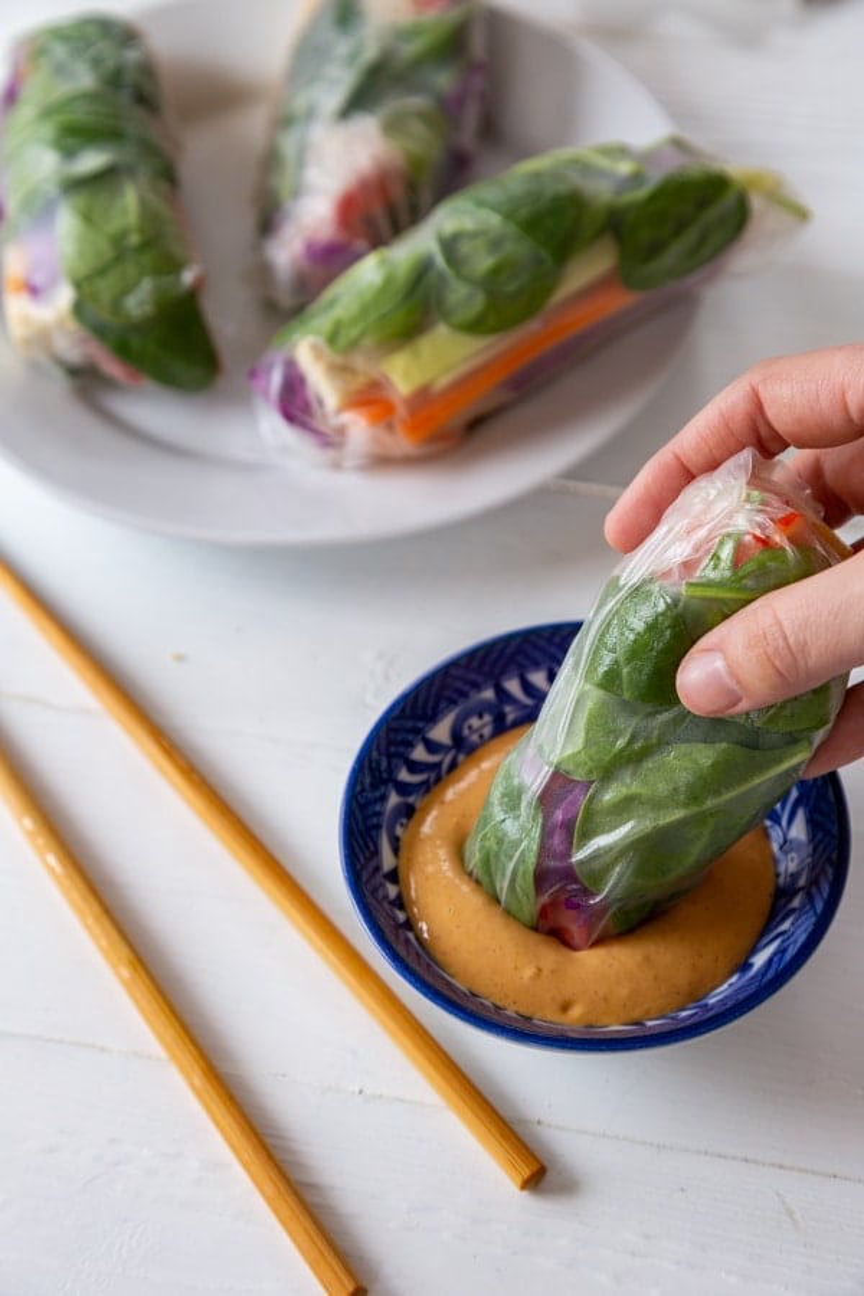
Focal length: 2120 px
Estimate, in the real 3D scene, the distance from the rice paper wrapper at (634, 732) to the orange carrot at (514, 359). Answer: The segment joining the rice paper wrapper at (634, 732) and the orange carrot at (514, 359) has a length of 6.2 inches.
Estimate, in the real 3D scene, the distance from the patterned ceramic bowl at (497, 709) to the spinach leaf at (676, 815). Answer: The segment joining the patterned ceramic bowl at (497, 709) and the spinach leaf at (676, 815) has a length of 2.9 inches.
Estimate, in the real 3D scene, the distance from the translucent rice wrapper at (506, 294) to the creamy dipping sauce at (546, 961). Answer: The segment joining the translucent rice wrapper at (506, 294) and the creamy dipping sauce at (546, 961) has a length of 6.6 inches.
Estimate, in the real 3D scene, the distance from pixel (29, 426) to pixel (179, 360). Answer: The segment joining pixel (29, 426) and pixel (179, 360) has a length of 1.5 inches.
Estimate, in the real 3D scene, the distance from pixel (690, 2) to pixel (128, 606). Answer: The segment joining pixel (690, 2) and pixel (128, 606) has a length of 11.2 inches.
